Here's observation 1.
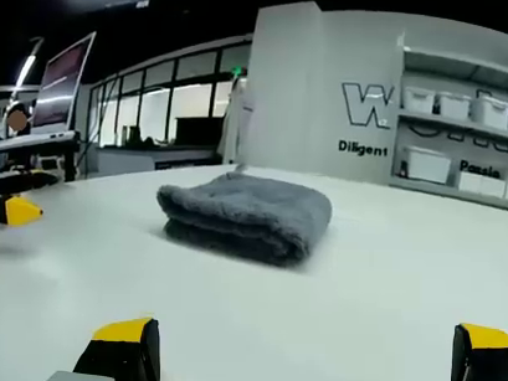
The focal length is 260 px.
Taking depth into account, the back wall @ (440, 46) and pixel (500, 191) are 163 cm apart.
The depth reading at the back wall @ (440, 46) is 194 cm.
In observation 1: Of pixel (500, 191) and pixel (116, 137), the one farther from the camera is pixel (116, 137).
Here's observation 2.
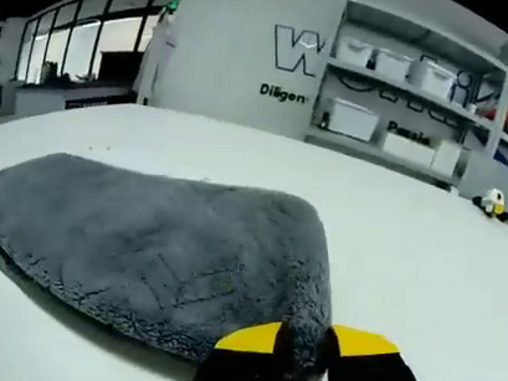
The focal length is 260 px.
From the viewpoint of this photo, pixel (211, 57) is 242 cm away.
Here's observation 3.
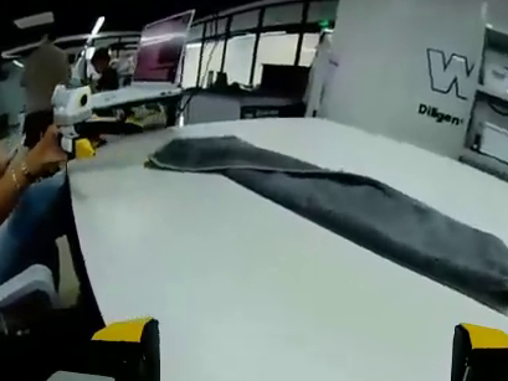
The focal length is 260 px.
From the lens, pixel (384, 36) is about 225 cm away.
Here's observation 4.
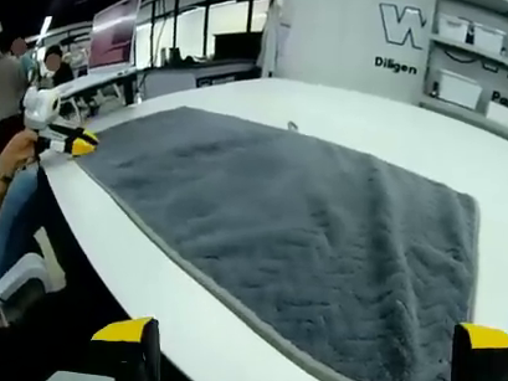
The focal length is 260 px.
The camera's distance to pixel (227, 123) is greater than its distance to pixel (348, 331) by 37 cm.
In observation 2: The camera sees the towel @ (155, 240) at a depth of 15 cm.
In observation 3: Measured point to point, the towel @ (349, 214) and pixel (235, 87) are 274 cm apart.
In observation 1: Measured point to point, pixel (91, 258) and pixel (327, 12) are 327 cm apart.
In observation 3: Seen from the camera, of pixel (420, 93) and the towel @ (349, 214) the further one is pixel (420, 93).
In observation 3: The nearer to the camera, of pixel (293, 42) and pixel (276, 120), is pixel (276, 120).
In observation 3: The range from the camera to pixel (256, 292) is 22 cm.
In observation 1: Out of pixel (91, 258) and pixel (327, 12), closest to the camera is pixel (91, 258).
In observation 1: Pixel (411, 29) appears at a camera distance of 207 cm.
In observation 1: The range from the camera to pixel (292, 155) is 280 cm.
